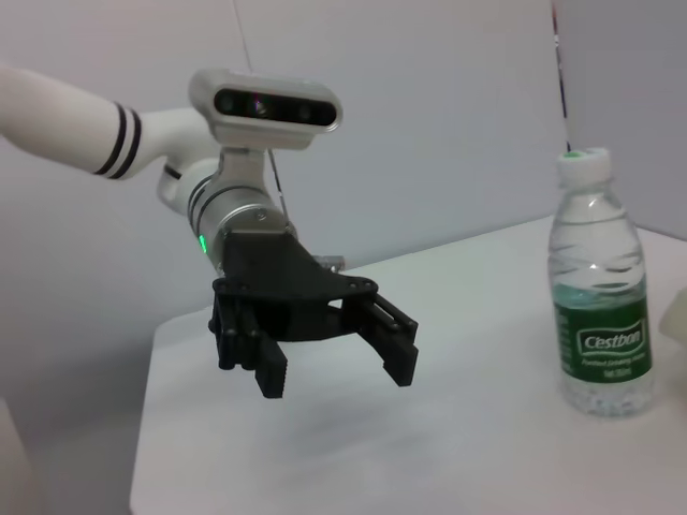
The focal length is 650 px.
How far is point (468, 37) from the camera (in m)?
0.845
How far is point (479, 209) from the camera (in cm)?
91.5
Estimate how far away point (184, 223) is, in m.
0.832
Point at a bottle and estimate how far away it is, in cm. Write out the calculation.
Pixel: (601, 289)
Opposite edges: (582, 150), (615, 416)
Size in the image = √((615 - 582)² + (416 - 150)²) = 268 px
Actual size ≈ 17.9 cm
Distance = focal length × actual size / size in the image = 650 × 17.9 / 268 = 43.4 cm
